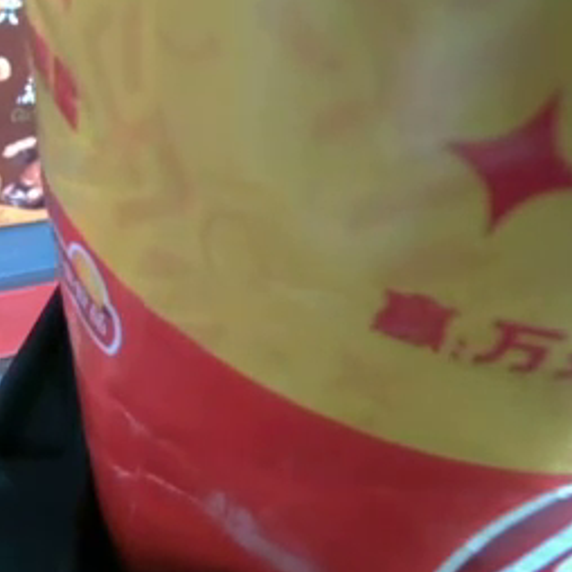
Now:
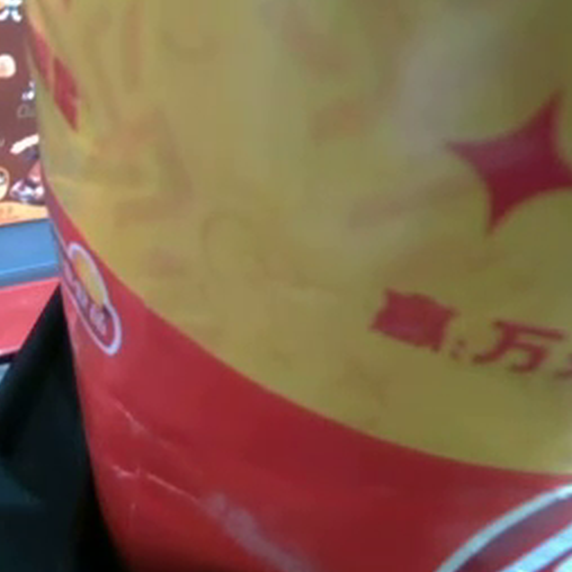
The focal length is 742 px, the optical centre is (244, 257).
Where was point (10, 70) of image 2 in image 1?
[5, 74]
